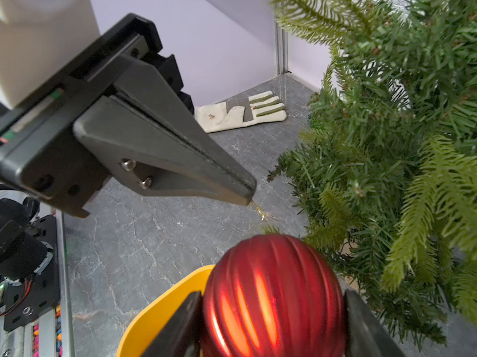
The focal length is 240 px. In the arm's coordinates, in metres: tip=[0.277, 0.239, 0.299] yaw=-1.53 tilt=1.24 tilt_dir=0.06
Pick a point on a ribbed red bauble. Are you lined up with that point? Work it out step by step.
Ribbed red bauble: pixel (272, 339)
Going straight down, the gripper lands at: (270, 308)
Gap right in the picture: about 0.002 m
Gap up in the picture: about -0.015 m
Picture right, in the arm's axes = (cos(yaw), sin(yaw)) = (cos(-1.53), sin(-1.53)) = (0.041, -0.999)
Picture up, in the arm's axes = (-sin(yaw), cos(yaw)) = (0.999, 0.041)
Move = gap right * picture right + gap up * picture up = 0.002 * (0.041, -0.999) + (-0.015) * (0.999, 0.041) = (-0.015, -0.003) m
Target = tip + move = (0.277, 0.239) + (-0.015, -0.003) = (0.262, 0.236) m
Distance to move = sqrt((-0.015)^2 + (-0.003)^2) = 0.015 m
Lined up (within 0.02 m)? 0.015 < 0.02, so yes
